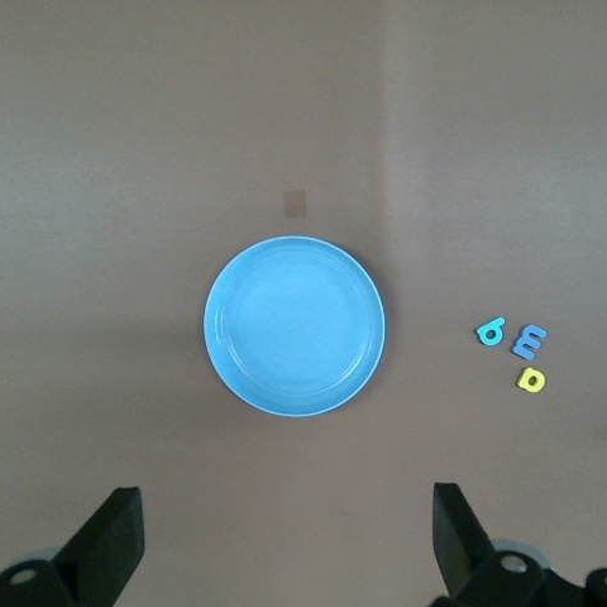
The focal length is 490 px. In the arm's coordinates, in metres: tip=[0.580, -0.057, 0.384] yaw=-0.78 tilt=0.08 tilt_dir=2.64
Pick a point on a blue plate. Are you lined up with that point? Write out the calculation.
Blue plate: at (294, 309)
Spot straight below the gripper: (339, 326)
Offset right in the picture ≈ -0.051 m
Offset up in the picture ≈ 0.020 m
Picture right, in the arm's axes = (cos(yaw), sin(yaw)) = (cos(-0.78), sin(-0.78)) = (0.711, -0.703)
Picture up, in the arm's axes = (-sin(yaw), cos(yaw)) = (0.703, 0.711)
Move = offset right × picture right + offset up × picture up = -0.051 × (0.711, -0.703) + 0.020 × (0.703, 0.711) = (-0.022, 0.050) m
Goal = tip + move = (0.580, -0.057) + (-0.022, 0.050) = (0.558, -0.007) m
Length of the move = √((-0.022)² + 0.050²) = 0.055 m
Lined up (within 0.02 m)? 0.055 ≥ 0.02, so no
